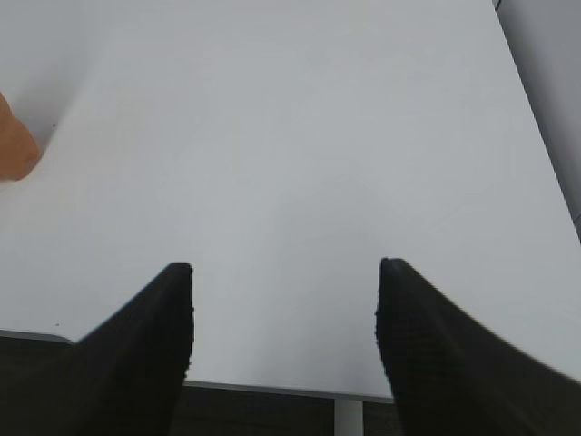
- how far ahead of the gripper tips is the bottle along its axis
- 30.2 centimetres
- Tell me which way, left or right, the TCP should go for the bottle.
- Left
